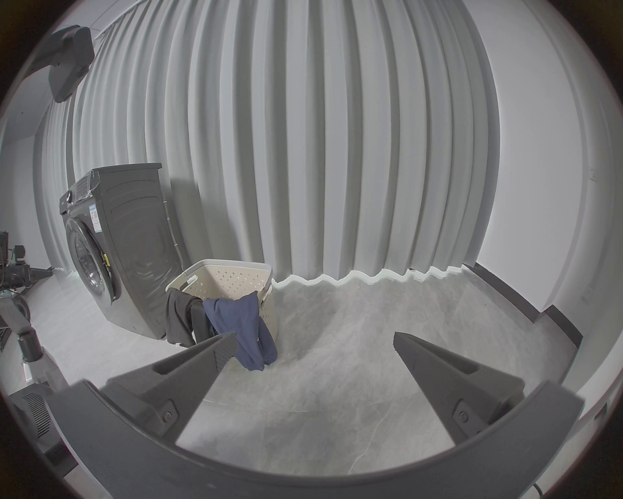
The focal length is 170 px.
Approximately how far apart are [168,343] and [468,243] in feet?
6.714

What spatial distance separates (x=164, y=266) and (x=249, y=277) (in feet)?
1.665

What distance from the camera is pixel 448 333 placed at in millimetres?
650

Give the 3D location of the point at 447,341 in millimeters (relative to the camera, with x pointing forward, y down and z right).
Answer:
(610, 437, 645)

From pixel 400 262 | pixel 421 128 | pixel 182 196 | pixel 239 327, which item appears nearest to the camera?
pixel 239 327

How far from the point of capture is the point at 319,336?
73.0cm

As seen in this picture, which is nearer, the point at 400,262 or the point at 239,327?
the point at 239,327

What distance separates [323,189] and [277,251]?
446mm

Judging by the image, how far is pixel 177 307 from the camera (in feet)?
1.452

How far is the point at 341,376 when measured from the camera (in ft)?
1.786

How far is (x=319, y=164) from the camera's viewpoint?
2.783ft

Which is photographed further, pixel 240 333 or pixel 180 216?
pixel 180 216

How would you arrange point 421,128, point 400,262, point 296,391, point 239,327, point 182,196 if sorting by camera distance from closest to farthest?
point 239,327, point 296,391, point 421,128, point 182,196, point 400,262

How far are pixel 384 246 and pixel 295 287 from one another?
0.635 m

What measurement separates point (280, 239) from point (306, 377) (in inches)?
28.36

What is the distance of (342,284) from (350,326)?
1.151 feet

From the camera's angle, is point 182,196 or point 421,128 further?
point 182,196

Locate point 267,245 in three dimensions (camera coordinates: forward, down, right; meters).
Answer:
(1.025, -0.026, -0.273)

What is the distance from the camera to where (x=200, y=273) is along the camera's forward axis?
66.4 cm

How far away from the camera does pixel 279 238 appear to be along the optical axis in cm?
98.5

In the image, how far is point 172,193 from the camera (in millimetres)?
810

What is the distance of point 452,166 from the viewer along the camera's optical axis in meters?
0.824

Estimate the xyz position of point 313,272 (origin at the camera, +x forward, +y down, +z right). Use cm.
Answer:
(109.8, 15.0, 0.8)
